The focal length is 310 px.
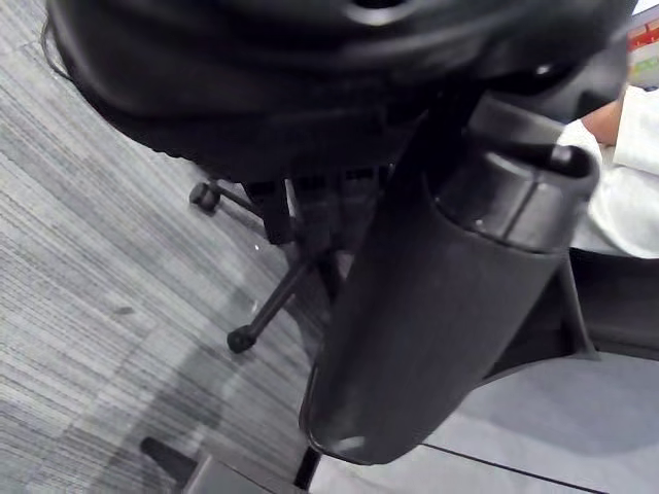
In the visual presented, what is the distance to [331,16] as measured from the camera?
0.04 meters

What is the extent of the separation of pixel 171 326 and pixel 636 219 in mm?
829

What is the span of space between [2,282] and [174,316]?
27.4 cm

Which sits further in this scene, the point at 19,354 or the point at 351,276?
the point at 19,354

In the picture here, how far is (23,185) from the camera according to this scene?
1.684ft

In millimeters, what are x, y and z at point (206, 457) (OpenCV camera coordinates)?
(-167, 239, 379)

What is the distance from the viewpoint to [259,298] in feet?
2.80

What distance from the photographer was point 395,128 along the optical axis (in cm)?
6.2

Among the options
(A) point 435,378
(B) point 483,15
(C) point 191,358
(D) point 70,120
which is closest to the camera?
(B) point 483,15

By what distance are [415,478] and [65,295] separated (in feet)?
2.58

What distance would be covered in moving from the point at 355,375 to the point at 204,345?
75.2 cm

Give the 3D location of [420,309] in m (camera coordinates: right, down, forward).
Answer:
(0.015, 0.010, 0.063)

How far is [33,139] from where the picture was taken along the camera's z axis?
1.720ft

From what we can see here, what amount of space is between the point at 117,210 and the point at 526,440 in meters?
0.94

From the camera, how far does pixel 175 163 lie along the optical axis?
685 millimetres

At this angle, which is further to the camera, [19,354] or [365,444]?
[19,354]

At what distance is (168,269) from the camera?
0.67 meters

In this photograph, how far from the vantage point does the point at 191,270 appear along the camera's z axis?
70.8 centimetres

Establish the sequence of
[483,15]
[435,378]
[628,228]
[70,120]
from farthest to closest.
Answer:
[70,120] > [628,228] > [435,378] > [483,15]

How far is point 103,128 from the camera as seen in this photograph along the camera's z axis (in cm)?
59.5

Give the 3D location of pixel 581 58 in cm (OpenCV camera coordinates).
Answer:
(3.4, -2.9, 4.4)

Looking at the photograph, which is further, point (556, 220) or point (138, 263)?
point (138, 263)

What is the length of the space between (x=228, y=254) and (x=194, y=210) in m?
0.13
